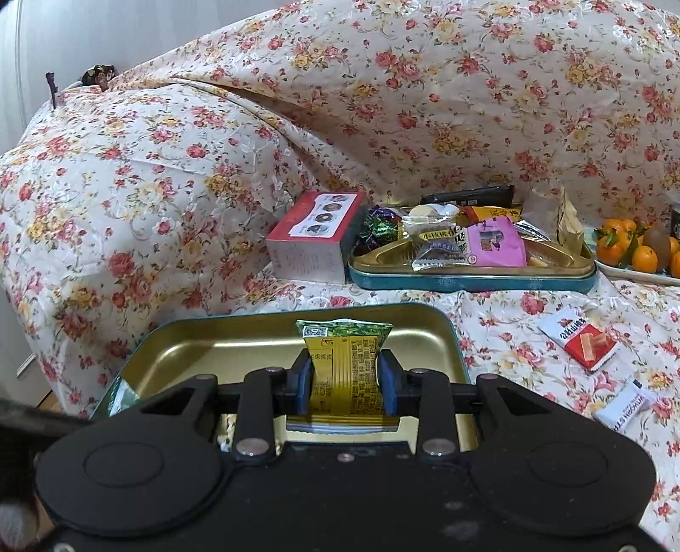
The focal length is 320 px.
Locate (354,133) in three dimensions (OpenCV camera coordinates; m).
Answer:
(0.009, -0.222, 0.446)

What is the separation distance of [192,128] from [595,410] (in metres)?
0.538

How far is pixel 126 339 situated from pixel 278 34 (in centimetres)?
46.6

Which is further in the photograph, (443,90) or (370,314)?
(443,90)

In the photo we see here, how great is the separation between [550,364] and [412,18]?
0.432 m

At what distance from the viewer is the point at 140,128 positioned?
315 millimetres

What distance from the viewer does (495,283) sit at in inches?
12.12

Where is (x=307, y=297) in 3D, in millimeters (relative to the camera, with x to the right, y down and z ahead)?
(-48, 22, 365)

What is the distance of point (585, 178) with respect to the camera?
35.4 cm

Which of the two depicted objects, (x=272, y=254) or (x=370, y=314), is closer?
(x=370, y=314)

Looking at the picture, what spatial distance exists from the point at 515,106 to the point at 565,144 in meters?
0.091

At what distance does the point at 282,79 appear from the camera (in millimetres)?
389

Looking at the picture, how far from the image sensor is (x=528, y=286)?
0.297 meters

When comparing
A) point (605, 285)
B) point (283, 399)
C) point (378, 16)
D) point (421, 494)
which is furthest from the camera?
point (378, 16)

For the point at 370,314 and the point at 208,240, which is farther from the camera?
the point at 208,240

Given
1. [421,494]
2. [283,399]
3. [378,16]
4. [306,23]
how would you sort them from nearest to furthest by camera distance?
[421,494], [283,399], [378,16], [306,23]

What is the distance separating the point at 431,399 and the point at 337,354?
0.061m

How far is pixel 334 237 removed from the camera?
14.29 inches

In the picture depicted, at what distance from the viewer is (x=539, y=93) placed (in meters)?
0.304

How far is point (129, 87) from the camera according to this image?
17.62 inches

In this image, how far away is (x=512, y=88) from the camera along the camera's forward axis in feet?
1.029

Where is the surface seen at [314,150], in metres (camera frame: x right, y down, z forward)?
(-0.052, -0.197, 0.458)

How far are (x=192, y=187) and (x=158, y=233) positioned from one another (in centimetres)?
7.2
